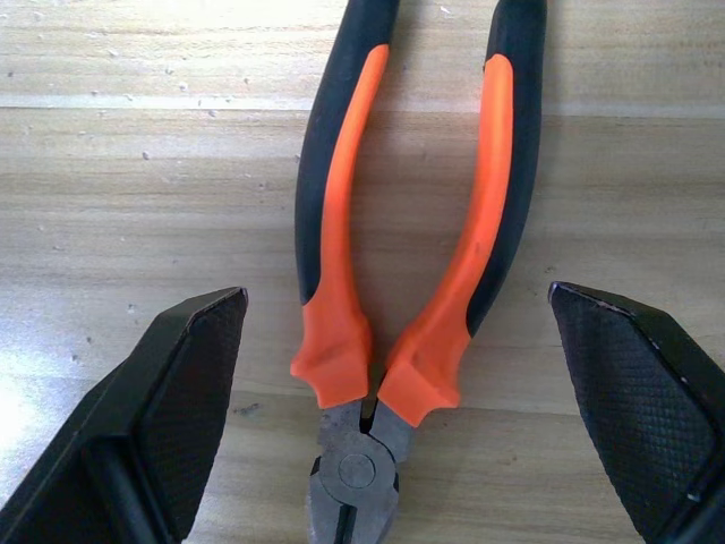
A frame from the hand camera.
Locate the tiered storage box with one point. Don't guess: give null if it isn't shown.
null
